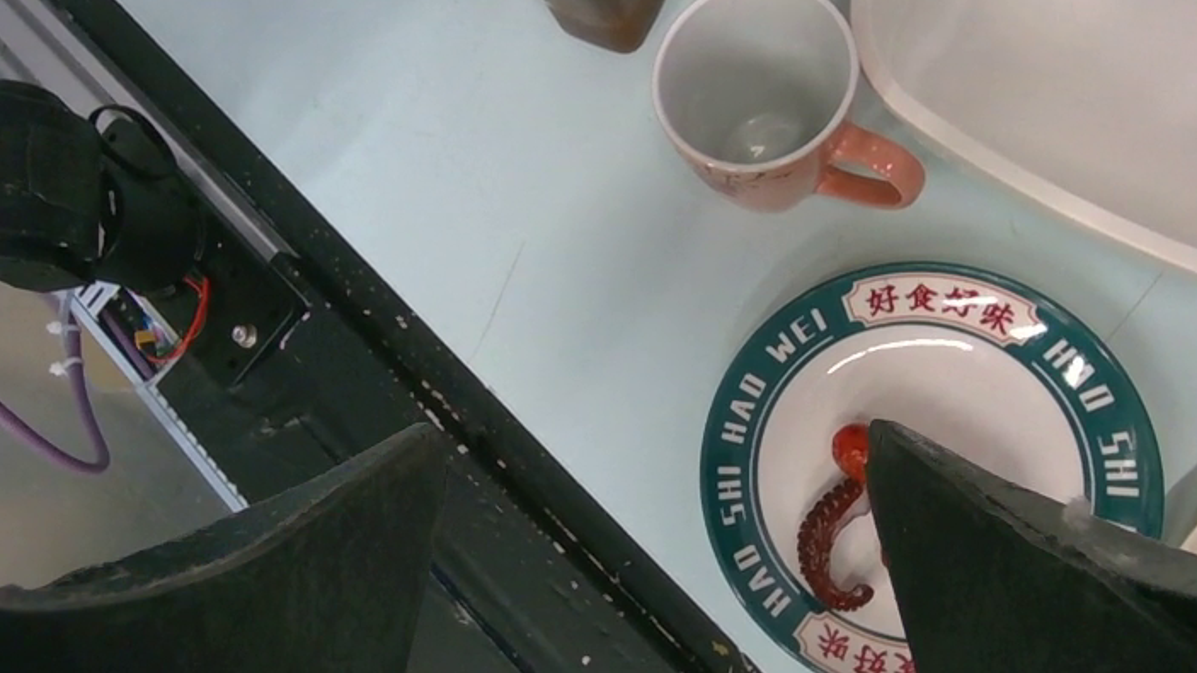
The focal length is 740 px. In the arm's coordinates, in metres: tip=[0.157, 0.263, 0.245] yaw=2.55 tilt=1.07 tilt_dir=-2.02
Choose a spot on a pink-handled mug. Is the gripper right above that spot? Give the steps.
Pink-handled mug: at (758, 69)
Where the gripper would land: (765, 457)
Error right in the picture ≈ 0.006 m
Error up in the picture ≈ 0.178 m
Picture right, in the arm's axes = (cos(yaw), sin(yaw)) = (cos(2.55), sin(2.55)) = (-0.830, 0.558)
Picture up, in the arm's axes = (-sin(yaw), cos(yaw)) = (-0.558, -0.830)
Move = error right × picture right + error up × picture up = 0.006 × (-0.830, 0.558) + 0.178 × (-0.558, -0.830) = (-0.104, -0.144) m
Target = tip + move = (0.157, 0.263) + (-0.104, -0.144) = (0.053, 0.119) m
Length of the move = √((-0.104)² + (-0.144)²) = 0.178 m
Lined up (within 0.02 m)? 0.178 ≥ 0.02, so no
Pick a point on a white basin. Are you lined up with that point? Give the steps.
White basin: at (1139, 75)
Where the gripper would land: (765, 457)
Error right in the picture ≈ 0.184 m
Error up in the picture ≈ 0.181 m
Picture right, in the arm's axes = (cos(yaw), sin(yaw)) = (cos(2.55), sin(2.55)) = (-0.830, 0.558)
Picture up, in the arm's axes = (-sin(yaw), cos(yaw)) = (-0.558, -0.830)
Move = error right × picture right + error up × picture up = 0.184 × (-0.830, 0.558) + 0.181 × (-0.558, -0.830) = (-0.254, -0.048) m
Target = tip + move = (0.157, 0.263) + (-0.254, -0.048) = (-0.097, 0.215) m
Length of the move = √((-0.254)² + (-0.048)²) = 0.258 m
Lined up (within 0.02 m)? 0.258 ≥ 0.02, so no
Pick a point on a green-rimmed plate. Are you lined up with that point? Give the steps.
Green-rimmed plate: at (933, 348)
Where the gripper would land: (765, 457)
Error right in the picture ≈ 0.082 m
Error up in the picture ≈ 0.052 m
Picture right, in the arm's axes = (cos(yaw), sin(yaw)) = (cos(2.55), sin(2.55)) = (-0.830, 0.558)
Picture up, in the arm's axes = (-sin(yaw), cos(yaw)) = (-0.558, -0.830)
Move = error right × picture right + error up × picture up = 0.082 × (-0.830, 0.558) + 0.052 × (-0.558, -0.830) = (-0.097, 0.003) m
Target = tip + move = (0.157, 0.263) + (-0.097, 0.003) = (0.060, 0.266) m
Length of the move = √((-0.097)² + 0.003²) = 0.097 m
Lined up (within 0.02 m)? 0.097 ≥ 0.02, so no
